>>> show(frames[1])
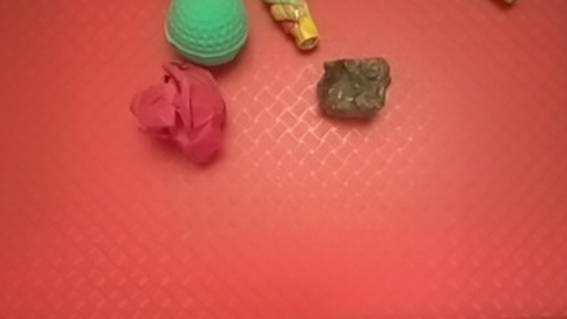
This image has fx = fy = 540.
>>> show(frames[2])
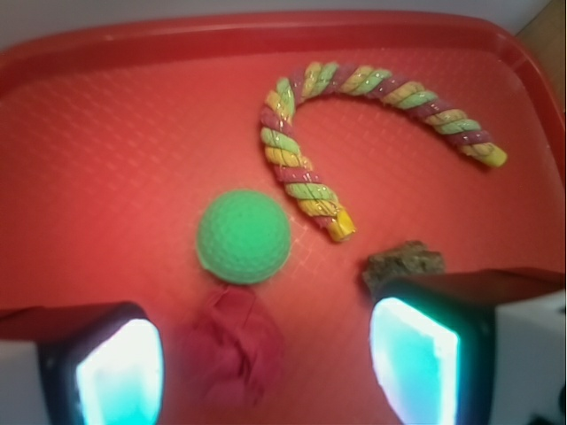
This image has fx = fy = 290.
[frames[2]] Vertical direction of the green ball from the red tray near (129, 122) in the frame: down
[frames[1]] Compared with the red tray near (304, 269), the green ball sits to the left in the photo.
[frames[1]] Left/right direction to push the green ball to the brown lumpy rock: right.
